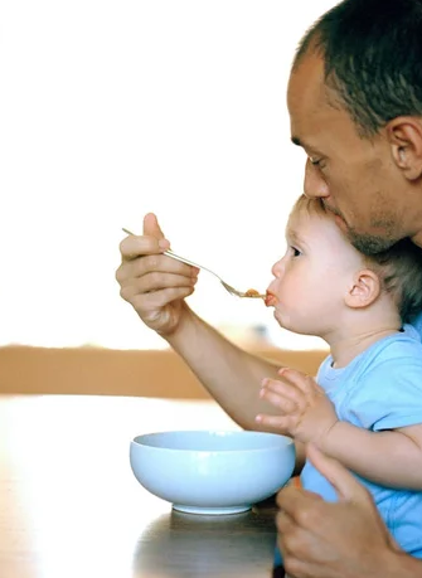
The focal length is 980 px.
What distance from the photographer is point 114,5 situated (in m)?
4.09

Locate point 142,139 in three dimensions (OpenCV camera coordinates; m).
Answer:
(-0.28, -0.63, 4.12)

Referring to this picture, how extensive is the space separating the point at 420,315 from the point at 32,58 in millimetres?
3177

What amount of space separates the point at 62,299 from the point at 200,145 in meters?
0.87

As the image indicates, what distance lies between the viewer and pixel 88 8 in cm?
411

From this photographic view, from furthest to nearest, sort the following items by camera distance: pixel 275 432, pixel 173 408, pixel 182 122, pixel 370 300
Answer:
pixel 182 122 → pixel 173 408 → pixel 275 432 → pixel 370 300

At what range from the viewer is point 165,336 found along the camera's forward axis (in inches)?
59.5

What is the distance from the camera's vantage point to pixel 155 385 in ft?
13.3

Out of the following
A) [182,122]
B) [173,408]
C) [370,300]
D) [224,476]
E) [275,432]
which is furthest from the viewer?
[182,122]

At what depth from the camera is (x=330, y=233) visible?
1330mm

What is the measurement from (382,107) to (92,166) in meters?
3.10

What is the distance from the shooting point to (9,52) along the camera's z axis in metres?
4.17

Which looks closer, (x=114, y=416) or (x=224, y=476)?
(x=224, y=476)

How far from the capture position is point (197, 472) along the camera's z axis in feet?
3.46

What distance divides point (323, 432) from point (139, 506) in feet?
0.78

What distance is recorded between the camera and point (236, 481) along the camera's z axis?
41.8 inches

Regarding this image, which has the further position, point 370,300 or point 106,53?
point 106,53

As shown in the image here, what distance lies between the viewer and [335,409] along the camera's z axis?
1178 mm

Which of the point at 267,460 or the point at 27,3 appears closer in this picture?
the point at 267,460

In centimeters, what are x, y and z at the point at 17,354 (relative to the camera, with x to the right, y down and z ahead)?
(-81, 28, 413)

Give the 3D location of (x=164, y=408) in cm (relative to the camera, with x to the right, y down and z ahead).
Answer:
(-9, 23, 191)

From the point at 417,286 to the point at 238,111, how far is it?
2842mm

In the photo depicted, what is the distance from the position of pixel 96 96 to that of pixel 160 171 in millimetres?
421
